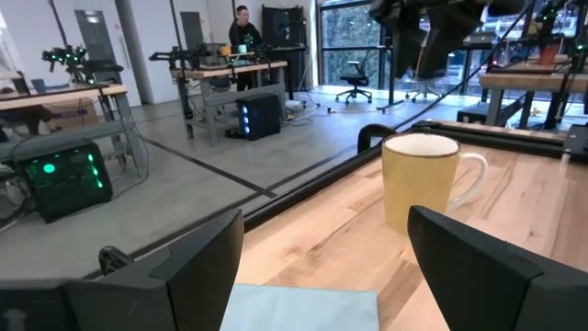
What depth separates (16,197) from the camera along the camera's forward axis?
224.6 centimetres

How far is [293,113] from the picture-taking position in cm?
463.3

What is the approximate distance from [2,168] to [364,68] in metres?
4.805

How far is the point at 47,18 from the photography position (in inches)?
150.55

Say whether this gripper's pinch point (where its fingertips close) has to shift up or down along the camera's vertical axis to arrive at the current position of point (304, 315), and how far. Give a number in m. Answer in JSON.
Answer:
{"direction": "down", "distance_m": 0.123}

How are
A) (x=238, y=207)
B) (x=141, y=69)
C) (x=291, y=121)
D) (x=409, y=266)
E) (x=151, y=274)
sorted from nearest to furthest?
(x=151, y=274)
(x=409, y=266)
(x=238, y=207)
(x=291, y=121)
(x=141, y=69)

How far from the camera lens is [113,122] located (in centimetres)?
256.6

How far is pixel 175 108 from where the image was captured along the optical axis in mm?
5296

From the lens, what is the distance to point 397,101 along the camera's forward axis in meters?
5.050

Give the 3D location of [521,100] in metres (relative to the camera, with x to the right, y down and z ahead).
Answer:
(1.695, -0.511, 2.224)

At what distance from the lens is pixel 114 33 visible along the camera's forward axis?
15.756 feet

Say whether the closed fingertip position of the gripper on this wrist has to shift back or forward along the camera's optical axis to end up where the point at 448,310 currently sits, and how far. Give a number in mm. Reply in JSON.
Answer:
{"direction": "back", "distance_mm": 27}

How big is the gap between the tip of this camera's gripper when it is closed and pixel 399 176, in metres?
0.297

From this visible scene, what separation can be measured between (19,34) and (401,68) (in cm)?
510.2

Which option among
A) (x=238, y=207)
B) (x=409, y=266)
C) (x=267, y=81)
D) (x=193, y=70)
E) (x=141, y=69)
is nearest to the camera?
(x=409, y=266)

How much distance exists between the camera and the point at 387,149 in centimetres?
39.1

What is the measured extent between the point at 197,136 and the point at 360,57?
3100mm

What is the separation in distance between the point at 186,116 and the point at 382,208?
367.6 cm

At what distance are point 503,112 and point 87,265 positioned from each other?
105.62 inches

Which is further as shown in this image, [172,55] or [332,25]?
[332,25]

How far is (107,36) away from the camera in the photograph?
473.6 cm

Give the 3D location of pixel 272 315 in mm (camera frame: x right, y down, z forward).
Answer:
(-24, 144, 289)

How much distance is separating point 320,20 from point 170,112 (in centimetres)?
310.9

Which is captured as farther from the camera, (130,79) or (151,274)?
(130,79)

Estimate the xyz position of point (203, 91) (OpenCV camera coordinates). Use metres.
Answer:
(-1.045, -0.858, 3.317)

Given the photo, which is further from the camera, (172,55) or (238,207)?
(172,55)

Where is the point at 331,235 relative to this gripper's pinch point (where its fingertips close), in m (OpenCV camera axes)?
(0.037, 0.074, 0.303)
